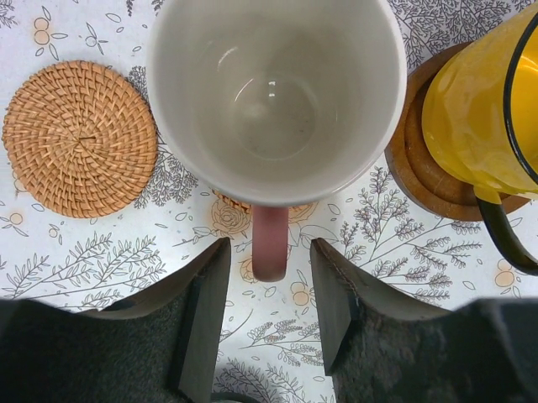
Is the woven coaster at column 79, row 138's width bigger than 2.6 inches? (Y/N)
Y

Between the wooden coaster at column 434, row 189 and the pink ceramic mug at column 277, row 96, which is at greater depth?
wooden coaster

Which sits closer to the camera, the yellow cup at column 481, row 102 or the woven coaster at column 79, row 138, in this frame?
yellow cup

